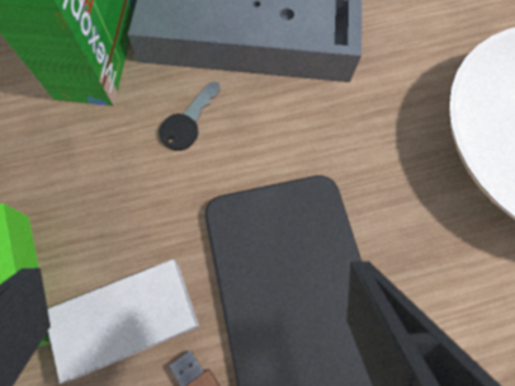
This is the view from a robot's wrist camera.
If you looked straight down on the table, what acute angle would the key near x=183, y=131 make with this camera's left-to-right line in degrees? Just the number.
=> 57
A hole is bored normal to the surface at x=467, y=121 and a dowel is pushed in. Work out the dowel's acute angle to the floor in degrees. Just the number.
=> 50
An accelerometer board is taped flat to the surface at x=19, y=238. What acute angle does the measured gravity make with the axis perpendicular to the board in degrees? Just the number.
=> 90
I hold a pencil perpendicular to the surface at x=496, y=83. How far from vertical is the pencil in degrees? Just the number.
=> 39
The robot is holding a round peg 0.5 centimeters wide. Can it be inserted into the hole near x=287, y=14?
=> Yes.
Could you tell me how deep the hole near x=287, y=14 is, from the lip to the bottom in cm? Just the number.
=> 0.6
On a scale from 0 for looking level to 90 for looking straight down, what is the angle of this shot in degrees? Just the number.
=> 72
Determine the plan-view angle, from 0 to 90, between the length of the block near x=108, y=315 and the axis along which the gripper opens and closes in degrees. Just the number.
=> 21
